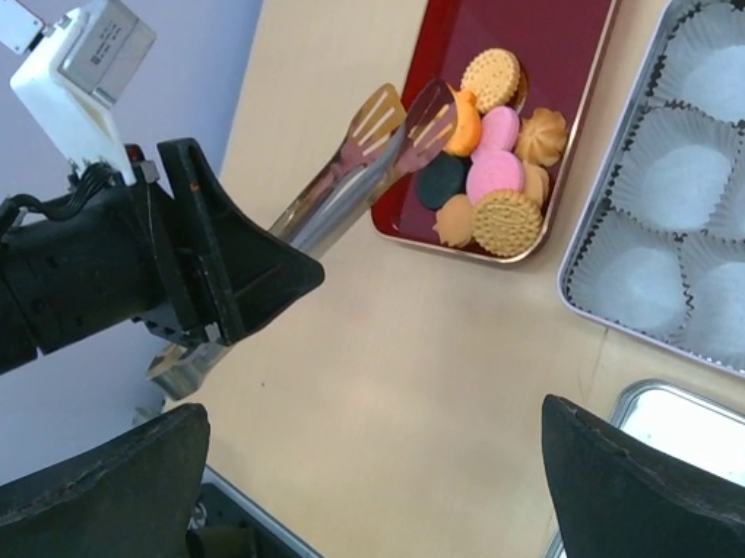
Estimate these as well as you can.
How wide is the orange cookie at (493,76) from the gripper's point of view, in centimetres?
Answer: That'd be about 3.6 centimetres.
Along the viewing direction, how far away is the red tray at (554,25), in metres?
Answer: I'd estimate 0.407 metres.
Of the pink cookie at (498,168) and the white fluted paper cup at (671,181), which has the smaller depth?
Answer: The nearer one is the white fluted paper cup.
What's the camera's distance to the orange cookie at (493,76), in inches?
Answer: The orange cookie at (493,76) sits about 16.5 inches away.
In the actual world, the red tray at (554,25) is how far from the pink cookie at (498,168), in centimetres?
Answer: 11.7 centimetres or so.
